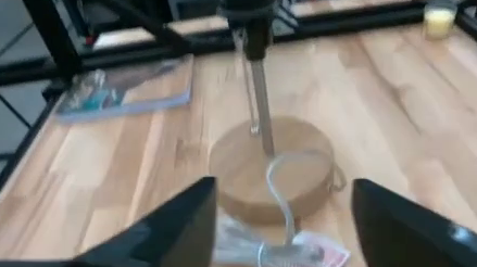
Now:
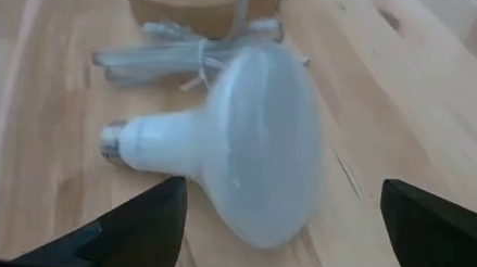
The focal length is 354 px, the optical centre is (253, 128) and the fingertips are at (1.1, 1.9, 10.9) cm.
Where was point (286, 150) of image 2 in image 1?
out of view
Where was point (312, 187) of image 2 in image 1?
out of view
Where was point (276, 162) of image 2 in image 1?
out of view
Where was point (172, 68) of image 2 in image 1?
[238, 263]
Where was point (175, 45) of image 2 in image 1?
[242, 244]
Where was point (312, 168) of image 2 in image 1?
out of view
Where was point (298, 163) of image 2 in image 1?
out of view
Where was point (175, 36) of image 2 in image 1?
[243, 234]
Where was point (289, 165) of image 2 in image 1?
out of view
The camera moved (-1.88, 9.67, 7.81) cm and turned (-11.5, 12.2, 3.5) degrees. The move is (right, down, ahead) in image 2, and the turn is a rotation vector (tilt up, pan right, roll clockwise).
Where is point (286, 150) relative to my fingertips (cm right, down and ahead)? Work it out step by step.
Match in image 1: out of view, so can't triangulate
Estimated depth: about 16.1 cm
Right of the camera = (x - centre x) * depth / focal length = (286 - 253) * 16.1 / 354 = 1.5 cm
Down from the camera = (y - centre y) * depth / focal length = (150 - 128) * 16.1 / 354 = 1.0 cm
From the fingertips = (right, down, depth) - fingertips = (1.5, 1.0, 16.1) - (1.1, 1.9, 10.9) = (0.4, -0.9, 5.2) cm
Between the fingers? no
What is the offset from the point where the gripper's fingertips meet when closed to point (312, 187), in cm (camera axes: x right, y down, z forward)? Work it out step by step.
Match in image 1: out of view, so can't triangulate
Estimated depth: about 17.3 cm
Right of the camera = (x - centre x) * depth / focal length = (312 - 253) * 17.3 / 354 = 2.9 cm
Down from the camera = (y - centre y) * depth / focal length = (187 - 128) * 17.3 / 354 = 2.9 cm
From the fingertips = (right, down, depth) - fingertips = (2.9, 2.9, 17.3) - (1.1, 1.9, 10.9) = (1.8, 1.0, 6.4) cm
Between the fingers? no
